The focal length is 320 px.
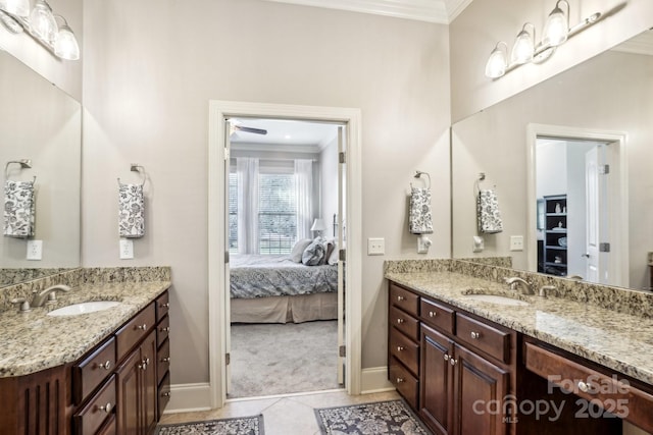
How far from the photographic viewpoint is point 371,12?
243cm

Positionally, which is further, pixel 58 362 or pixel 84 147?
pixel 84 147

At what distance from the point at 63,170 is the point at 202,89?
98 centimetres

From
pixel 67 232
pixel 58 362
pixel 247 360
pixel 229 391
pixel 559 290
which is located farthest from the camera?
pixel 247 360

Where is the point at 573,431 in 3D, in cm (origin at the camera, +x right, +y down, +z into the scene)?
(99, 86, 129)

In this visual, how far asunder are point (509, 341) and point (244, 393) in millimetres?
1932

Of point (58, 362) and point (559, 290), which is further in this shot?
point (559, 290)

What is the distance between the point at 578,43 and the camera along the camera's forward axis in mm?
1607

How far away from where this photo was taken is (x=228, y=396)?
2.35m

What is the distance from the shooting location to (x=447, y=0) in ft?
8.07

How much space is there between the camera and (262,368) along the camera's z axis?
2.82 metres

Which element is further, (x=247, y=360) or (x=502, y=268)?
(x=247, y=360)

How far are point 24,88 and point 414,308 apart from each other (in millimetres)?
2435

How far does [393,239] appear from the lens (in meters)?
2.47

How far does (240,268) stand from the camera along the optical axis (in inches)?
156

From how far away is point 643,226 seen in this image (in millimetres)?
1354

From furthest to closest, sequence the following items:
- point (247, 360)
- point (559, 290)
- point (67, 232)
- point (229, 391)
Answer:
point (247, 360) → point (229, 391) → point (67, 232) → point (559, 290)

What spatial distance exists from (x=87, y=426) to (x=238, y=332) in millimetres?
2702

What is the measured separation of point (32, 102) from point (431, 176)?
2512 millimetres

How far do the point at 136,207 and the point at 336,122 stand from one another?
1486 millimetres

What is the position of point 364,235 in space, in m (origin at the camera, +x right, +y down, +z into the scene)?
(0.29, 0.14, 2.42)

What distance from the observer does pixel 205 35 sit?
87.7 inches

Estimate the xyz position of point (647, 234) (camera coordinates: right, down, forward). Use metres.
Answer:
(1.33, 0.07, 1.34)
